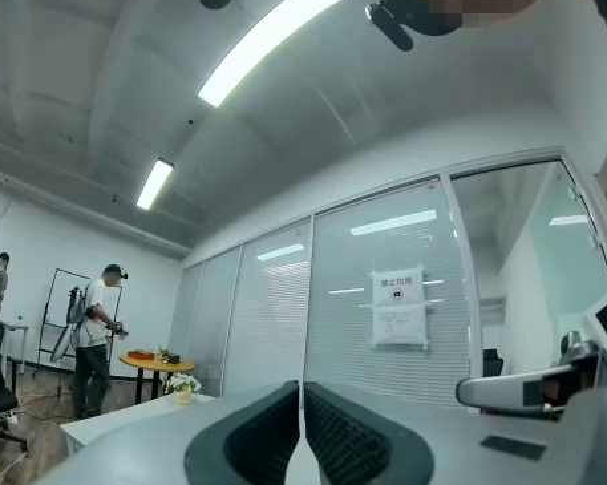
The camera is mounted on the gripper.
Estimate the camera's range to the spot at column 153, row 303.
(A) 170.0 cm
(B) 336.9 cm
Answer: B
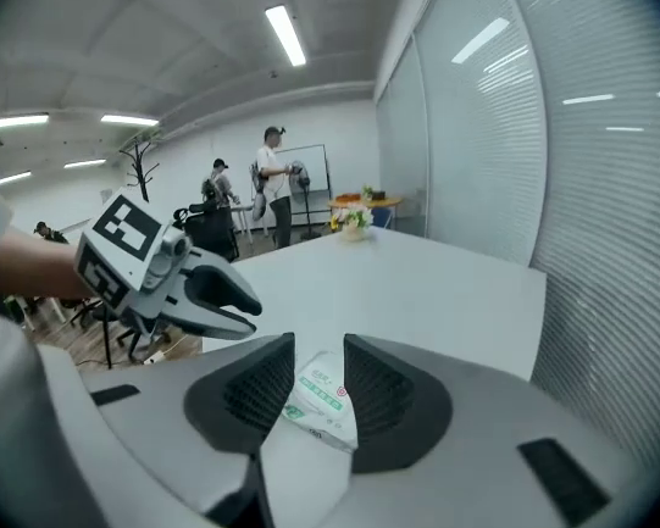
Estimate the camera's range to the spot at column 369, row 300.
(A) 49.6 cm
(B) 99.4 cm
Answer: A
